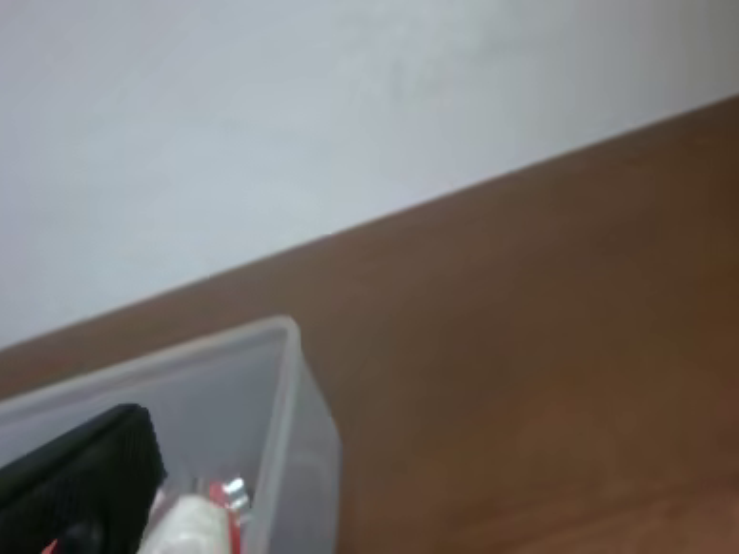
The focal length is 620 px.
- Which way should the end effector shift to line up with the container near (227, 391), left or right? Use a full sentence.
- To center on the container, the arm must translate left.
- How far ahead of your fingertips is the container, counting only the way the gripper faces in centimeters? Use a full sentence.
- Depth-wise, along the approach, the container lies in front of the fingers by 23.8 cm.
